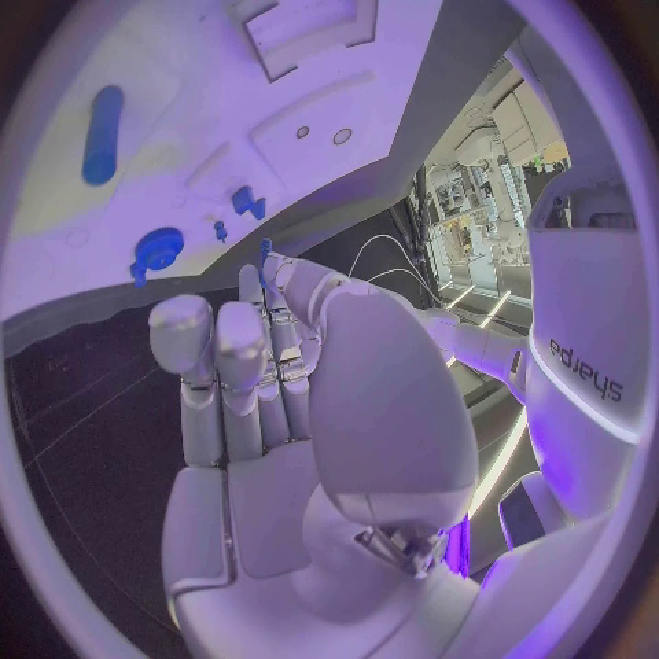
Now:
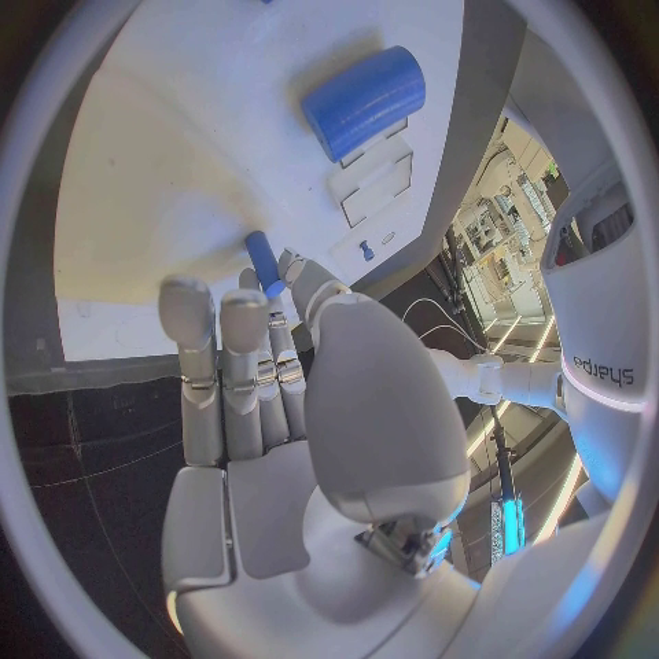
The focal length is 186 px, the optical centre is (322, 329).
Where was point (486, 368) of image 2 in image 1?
[441, 323]
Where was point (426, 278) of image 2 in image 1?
[388, 219]
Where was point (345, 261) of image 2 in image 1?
[279, 159]
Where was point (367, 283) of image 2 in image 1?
[315, 205]
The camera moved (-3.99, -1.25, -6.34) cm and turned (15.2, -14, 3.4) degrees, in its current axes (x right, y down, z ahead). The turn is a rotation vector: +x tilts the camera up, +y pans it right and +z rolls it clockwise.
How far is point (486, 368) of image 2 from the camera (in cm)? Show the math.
Same point in image 1: (441, 323)
Lens distortion: too large to triangulate
Depth by eye ≈ 39.9 cm
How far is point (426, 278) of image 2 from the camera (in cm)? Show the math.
Same point in image 1: (388, 219)
Lens distortion: too large to triangulate
Depth by eye ≈ 70.3 cm
